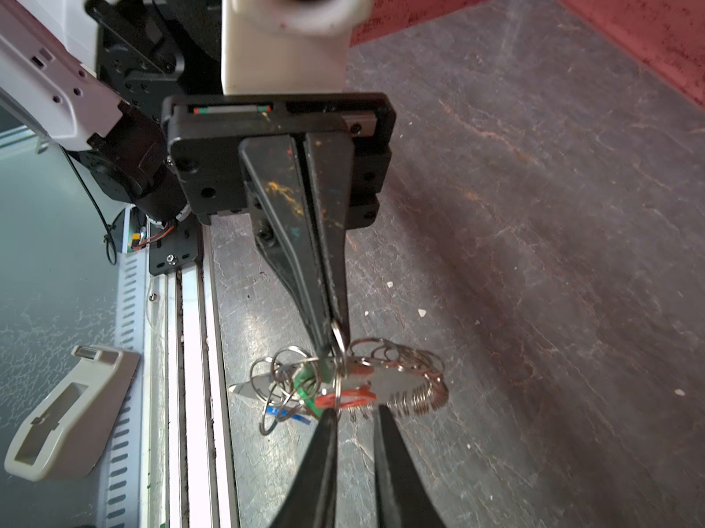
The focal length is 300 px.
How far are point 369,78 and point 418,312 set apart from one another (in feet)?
1.352

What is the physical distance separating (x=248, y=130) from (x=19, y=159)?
73.0cm

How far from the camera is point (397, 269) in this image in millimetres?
367

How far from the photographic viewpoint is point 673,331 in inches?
11.91

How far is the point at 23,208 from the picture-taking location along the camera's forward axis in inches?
19.15

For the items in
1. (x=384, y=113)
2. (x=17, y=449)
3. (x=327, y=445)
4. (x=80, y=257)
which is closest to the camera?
(x=327, y=445)

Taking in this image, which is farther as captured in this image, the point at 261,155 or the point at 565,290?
the point at 565,290

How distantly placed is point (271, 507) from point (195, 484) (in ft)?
0.268

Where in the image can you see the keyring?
(392,382)

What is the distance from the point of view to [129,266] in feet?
1.359

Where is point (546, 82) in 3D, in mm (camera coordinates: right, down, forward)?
(311, -272, 470)

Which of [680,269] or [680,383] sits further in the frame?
[680,269]

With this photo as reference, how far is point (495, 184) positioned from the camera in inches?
15.82

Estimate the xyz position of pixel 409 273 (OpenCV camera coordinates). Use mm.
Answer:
(68, 11, 362)

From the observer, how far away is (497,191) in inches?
15.60

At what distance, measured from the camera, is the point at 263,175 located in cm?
11.4

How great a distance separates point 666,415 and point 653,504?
7.2 cm

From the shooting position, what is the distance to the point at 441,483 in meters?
0.275
